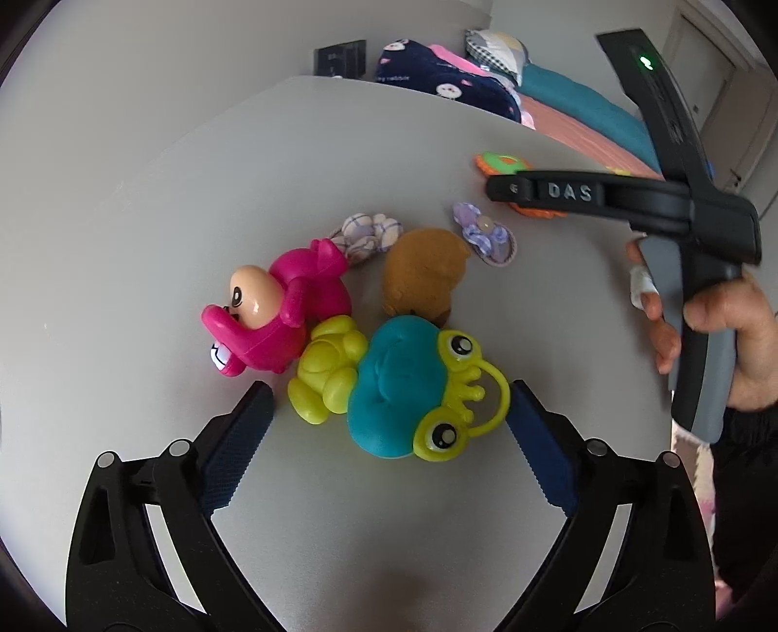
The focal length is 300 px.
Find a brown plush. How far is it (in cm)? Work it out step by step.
Location: (423, 272)
Endpoints: (385, 262), (456, 284)
Apparent span = sqrt((456 - 385)^2 + (284 - 262)^2) = 74 px
Real span ≈ 3.2 cm
Depth = focal length * real span / apparent span = 300 * 3.2 / 74 = 13.0 cm
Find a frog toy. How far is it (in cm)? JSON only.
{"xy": [403, 389], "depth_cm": 9.3}
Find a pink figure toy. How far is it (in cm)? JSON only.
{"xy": [287, 316], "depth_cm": 9.7}
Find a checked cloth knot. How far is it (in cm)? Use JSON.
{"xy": [365, 236], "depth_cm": 14.3}
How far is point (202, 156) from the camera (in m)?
0.202
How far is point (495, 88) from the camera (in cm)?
42.8
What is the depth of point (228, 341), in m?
0.095
